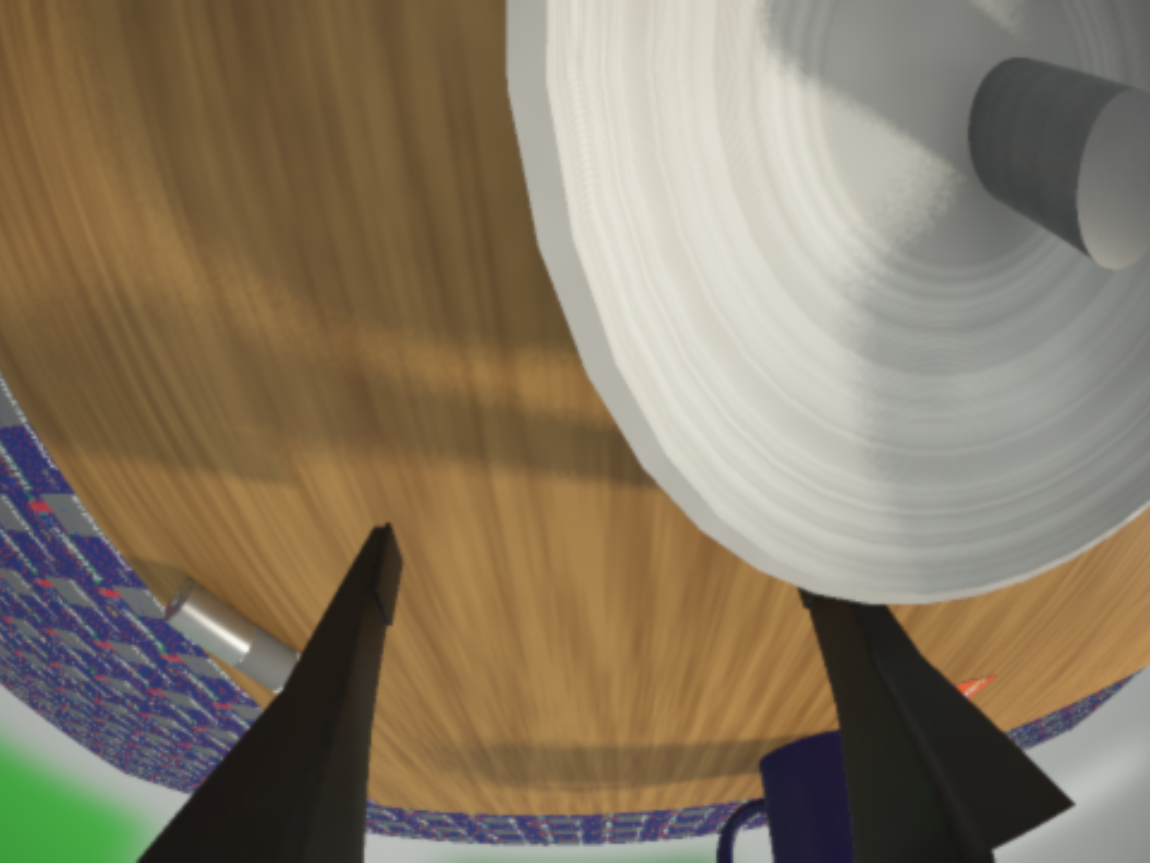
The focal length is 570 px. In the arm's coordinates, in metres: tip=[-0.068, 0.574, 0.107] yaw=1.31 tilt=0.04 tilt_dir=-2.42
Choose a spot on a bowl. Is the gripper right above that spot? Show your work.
Bowl: at (882, 279)
Where the gripper would land: (598, 489)
Offset right in the image ~ 0.052 m
Offset up in the image ~ 0.057 m
Image right, in the arm's axes = (cos(yaw), sin(yaw)) = (cos(1.31), sin(1.31)) = (0.258, 0.966)
Image up, in the arm's axes = (-sin(yaw), cos(yaw)) = (-0.966, 0.258)
Move = offset right * image right + offset up * image up = 0.052 * (0.258, 0.966) + 0.057 * (-0.966, 0.258) = (-0.042, 0.065) m
New position = tip + move = (-0.068, 0.574) + (-0.042, 0.065) = (-0.110, 0.639) m
Distance to move = sqrt((-0.042)**2 + 0.065**2) = 0.077 m
Lined up (within 0.02 m)? 0.077 >= 0.02, so no
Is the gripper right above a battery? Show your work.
Battery: at (231, 636)
Where the gripper would land: (598, 489)
Offset right in the image ~ -0.116 m
Offset up in the image ~ -0.061 m
Image right, in the arm's axes = (cos(yaw), sin(yaw)) = (cos(1.31), sin(1.31)) = (0.258, 0.966)
Image up, in the arm's axes = (-sin(yaw), cos(yaw)) = (-0.966, 0.258)
Move = offset right * image right + offset up * image up = -0.116 * (0.258, 0.966) + (-0.061) * (-0.966, 0.258) = (0.029, -0.128) m
New position = tip + move = (-0.068, 0.574) + (0.029, -0.128) = (-0.039, 0.446) m
Distance to move = sqrt(0.029**2 + (-0.128)**2) = 0.131 m
Lined up (within 0.02 m)? 0.131 >= 0.02, so no
